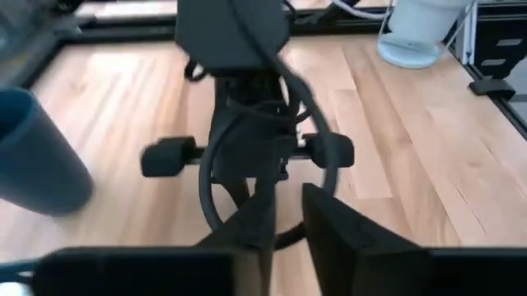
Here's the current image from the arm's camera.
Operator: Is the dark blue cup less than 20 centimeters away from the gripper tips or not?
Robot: no
